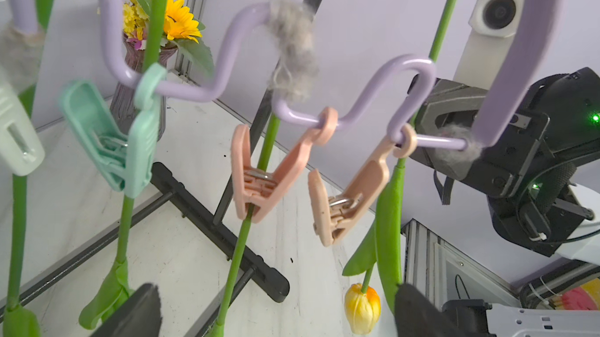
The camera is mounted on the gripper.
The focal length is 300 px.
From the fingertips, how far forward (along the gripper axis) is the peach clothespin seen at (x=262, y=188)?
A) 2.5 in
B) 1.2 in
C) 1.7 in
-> C
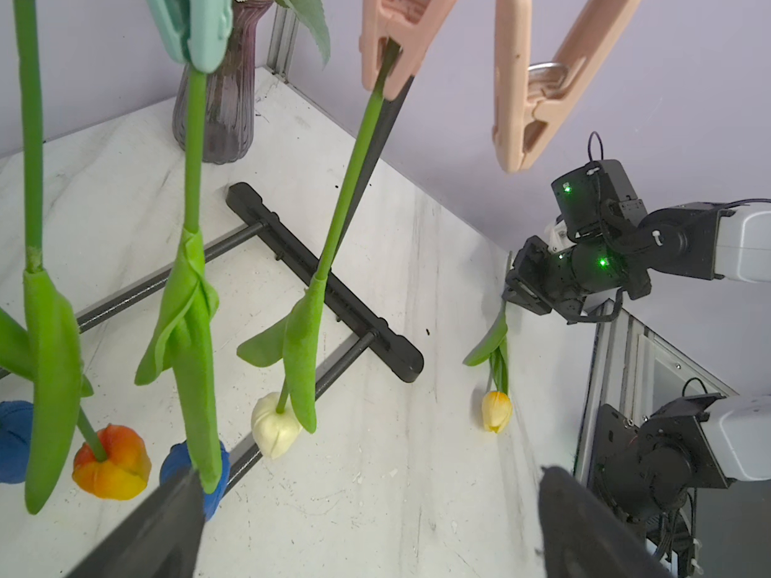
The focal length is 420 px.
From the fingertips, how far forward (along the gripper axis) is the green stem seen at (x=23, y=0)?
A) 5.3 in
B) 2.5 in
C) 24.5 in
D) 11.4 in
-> B
